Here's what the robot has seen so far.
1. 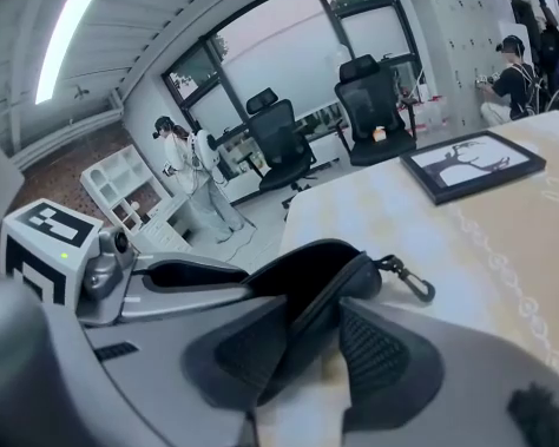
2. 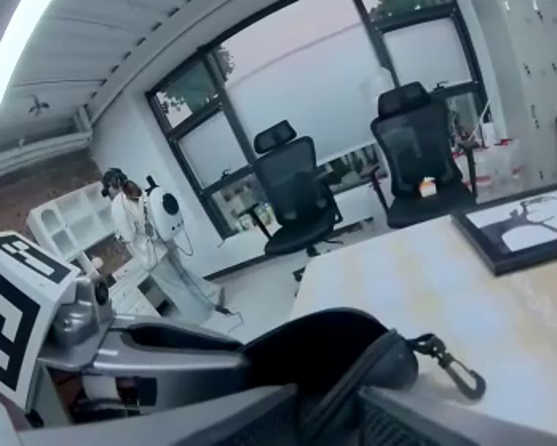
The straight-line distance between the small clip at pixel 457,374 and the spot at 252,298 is 2.25m.
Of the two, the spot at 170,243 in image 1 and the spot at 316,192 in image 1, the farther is the spot at 170,243 in image 1.
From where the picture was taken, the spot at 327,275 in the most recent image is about 0.32m away.
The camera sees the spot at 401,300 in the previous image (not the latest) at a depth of 0.13m.
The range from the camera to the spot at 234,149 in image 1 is 2.86m.
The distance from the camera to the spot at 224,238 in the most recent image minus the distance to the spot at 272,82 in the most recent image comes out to 0.79m.
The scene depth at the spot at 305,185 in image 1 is 2.05m.
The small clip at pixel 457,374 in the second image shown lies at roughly 0.11m from the camera.
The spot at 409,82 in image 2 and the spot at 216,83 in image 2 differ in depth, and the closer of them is the spot at 409,82 in image 2.
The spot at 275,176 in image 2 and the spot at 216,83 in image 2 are 1.56m apart.
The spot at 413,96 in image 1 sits 1.57m from the camera.
